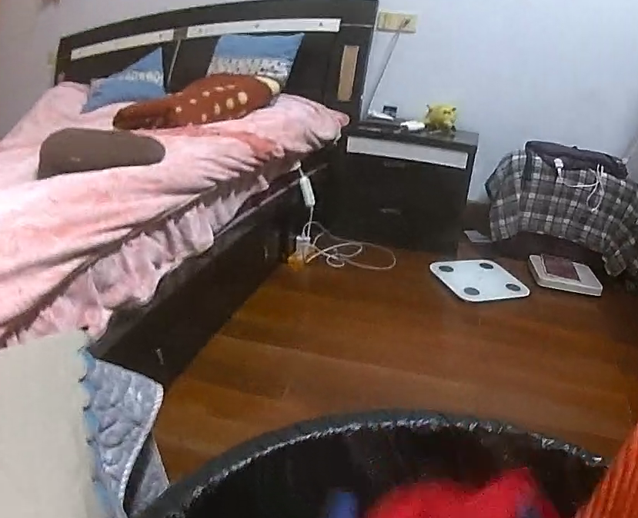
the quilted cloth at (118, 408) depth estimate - 0.5 m.
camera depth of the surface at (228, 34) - 2.1 m.
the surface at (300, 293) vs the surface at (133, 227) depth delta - 0.6 m.
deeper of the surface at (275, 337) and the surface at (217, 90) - The surface at (217, 90).
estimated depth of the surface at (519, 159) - 1.7 m.
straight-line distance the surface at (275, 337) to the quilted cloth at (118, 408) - 0.8 m.
